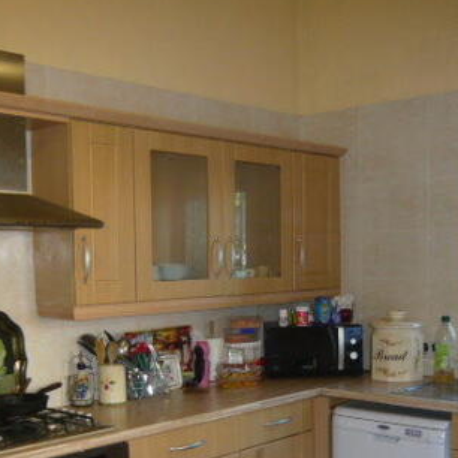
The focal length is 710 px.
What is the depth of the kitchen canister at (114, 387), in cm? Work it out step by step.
Edges: (113, 363), (113, 405)
Real size ≈ 19.7 cm
Apparent size = 405 − 363 = 42 px
Depth = focal length × real size / apparent size = 710 × 19.7 / 42 = 333.0 cm
